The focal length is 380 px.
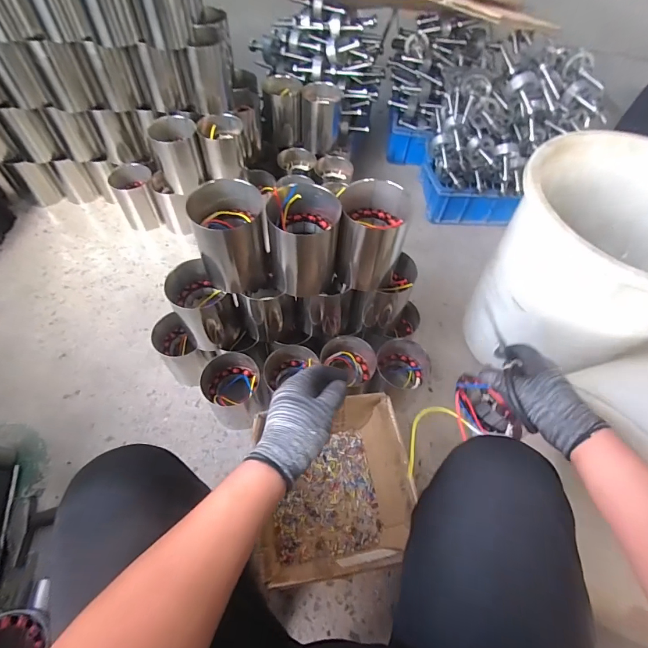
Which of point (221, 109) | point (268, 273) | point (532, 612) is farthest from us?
point (221, 109)

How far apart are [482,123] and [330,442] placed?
93.3cm

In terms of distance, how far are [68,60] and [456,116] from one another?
99.3 cm

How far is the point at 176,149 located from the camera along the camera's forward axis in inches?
38.65

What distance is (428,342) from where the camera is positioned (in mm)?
1076

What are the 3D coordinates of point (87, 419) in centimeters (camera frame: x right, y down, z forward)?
(-54.5, 22.1, 87.3)

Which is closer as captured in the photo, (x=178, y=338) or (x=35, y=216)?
(x=178, y=338)

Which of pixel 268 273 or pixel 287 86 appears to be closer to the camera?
pixel 268 273

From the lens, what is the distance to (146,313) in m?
1.051

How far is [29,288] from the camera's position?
105.9 cm

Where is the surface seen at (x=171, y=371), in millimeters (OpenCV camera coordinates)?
(-372, 116, 925)

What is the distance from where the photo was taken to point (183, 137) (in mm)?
977

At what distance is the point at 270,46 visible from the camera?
1.140 m

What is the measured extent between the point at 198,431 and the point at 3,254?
0.817 meters

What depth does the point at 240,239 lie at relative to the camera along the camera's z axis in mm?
633

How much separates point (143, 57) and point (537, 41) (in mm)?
979

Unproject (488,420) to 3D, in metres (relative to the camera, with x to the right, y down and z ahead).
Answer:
(0.255, 0.150, 0.586)

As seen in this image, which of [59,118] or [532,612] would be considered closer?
[532,612]

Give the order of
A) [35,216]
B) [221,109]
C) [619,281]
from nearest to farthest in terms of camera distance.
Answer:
[619,281] → [221,109] → [35,216]

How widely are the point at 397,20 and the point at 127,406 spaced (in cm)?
163.7

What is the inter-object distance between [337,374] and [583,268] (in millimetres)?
447

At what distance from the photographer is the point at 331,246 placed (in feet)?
2.127

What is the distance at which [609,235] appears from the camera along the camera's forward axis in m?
0.912
